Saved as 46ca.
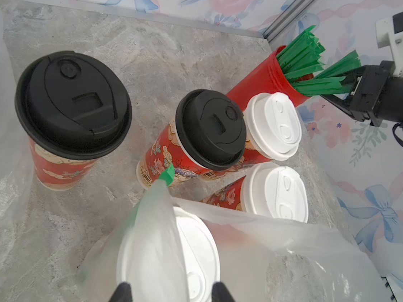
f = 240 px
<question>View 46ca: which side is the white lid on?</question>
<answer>right</answer>
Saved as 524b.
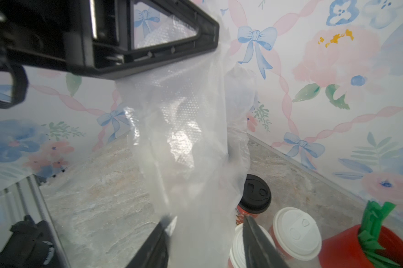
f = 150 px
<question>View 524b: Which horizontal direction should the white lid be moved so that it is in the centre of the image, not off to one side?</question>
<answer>left</answer>
